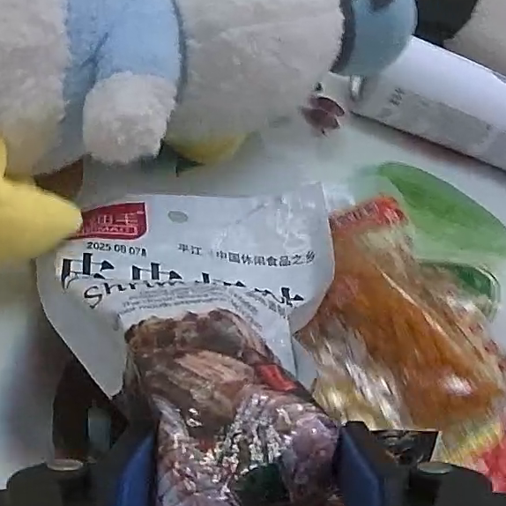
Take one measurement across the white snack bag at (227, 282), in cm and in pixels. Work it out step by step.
Real span ≈ 9.1 cm
Edge pixels: (43, 305), (332, 269)
Span in the image = √((332 - 43)² + (305 - 269)²) = 291 px
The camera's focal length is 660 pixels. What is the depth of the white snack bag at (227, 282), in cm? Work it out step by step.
Depth = focal length × real span / span in the image = 660 × 9.1 / 291 = 20.6 cm
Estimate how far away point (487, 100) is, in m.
0.37
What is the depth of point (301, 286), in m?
0.20
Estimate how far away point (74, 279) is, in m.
0.19
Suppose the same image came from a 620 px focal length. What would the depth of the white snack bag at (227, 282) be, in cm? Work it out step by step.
Depth = focal length × real span / span in the image = 620 × 9.1 / 291 = 19.4 cm
